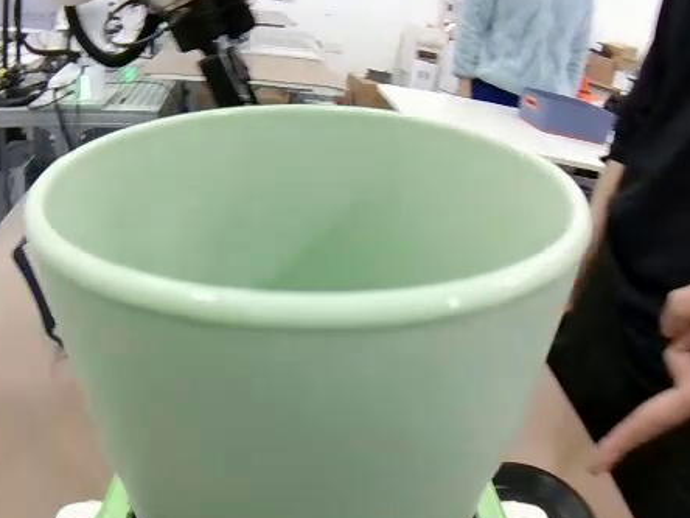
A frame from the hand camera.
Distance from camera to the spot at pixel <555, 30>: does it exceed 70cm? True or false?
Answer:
True
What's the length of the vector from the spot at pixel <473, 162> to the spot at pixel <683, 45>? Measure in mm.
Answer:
440mm
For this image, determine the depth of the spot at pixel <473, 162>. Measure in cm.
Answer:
10.2cm
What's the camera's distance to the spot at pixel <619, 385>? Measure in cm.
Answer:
46.9cm
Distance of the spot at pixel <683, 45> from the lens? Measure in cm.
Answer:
40.4cm
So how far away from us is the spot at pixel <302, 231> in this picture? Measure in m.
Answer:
0.121m
